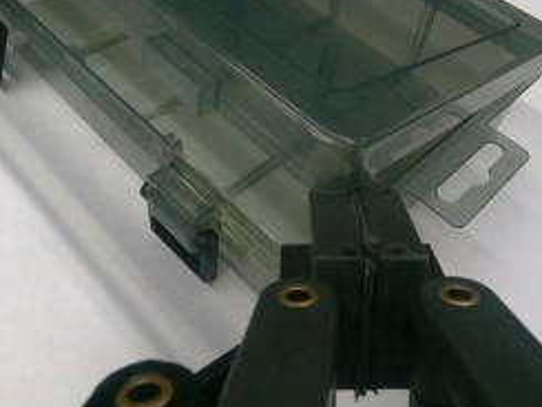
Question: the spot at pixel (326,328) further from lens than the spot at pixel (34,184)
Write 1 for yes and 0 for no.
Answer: 0

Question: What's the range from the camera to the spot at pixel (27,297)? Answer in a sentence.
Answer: In this image, the depth of the spot at pixel (27,297) is roughly 0.146 m.

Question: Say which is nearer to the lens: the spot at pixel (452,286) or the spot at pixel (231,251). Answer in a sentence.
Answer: From the camera's viewpoint, the closer of the spot at pixel (452,286) and the spot at pixel (231,251) is the spot at pixel (452,286).

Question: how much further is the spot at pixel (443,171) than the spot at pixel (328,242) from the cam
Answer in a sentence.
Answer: The range offset of the spot at pixel (443,171) beyond the spot at pixel (328,242) is 0.054 m.

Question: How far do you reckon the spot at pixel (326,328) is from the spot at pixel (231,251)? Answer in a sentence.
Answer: The spot at pixel (326,328) and the spot at pixel (231,251) sit about 0.075 m from each other.

